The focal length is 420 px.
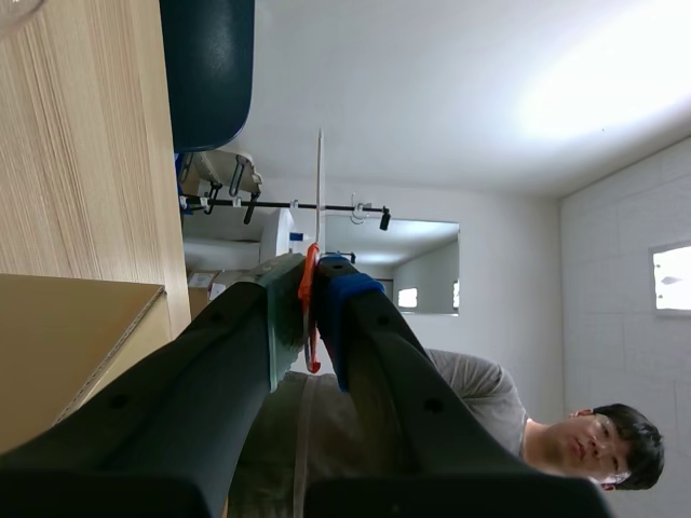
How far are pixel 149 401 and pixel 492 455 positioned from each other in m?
0.050

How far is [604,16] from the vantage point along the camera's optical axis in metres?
1.168

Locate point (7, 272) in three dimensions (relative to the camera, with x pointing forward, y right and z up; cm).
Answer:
(24.2, -20.0, -0.9)

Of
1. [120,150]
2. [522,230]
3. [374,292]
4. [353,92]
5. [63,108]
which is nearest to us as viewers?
[374,292]

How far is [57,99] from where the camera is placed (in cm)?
27.5

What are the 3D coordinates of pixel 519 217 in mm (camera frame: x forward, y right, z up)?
(2640, 1053, 244)

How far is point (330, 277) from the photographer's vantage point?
0.107m

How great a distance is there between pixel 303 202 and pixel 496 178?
1.126m

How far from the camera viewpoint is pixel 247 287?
0.325 feet

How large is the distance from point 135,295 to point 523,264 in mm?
2692

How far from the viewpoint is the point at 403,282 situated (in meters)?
3.092

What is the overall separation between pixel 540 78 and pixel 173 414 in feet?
5.509

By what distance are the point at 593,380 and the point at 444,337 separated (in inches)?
32.68

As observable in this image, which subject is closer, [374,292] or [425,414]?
[425,414]

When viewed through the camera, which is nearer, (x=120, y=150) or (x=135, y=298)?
(x=135, y=298)

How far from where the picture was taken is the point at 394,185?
2.597m

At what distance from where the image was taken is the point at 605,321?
222.5 cm

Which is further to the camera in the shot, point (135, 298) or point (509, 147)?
point (509, 147)

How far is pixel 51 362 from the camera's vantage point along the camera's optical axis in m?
0.136

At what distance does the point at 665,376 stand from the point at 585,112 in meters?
1.206

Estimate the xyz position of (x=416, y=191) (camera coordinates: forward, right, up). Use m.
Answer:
(2.614, 0.397, 0.401)

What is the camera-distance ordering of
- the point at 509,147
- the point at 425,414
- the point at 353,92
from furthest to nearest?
the point at 509,147, the point at 353,92, the point at 425,414

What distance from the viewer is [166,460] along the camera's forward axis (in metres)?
0.063
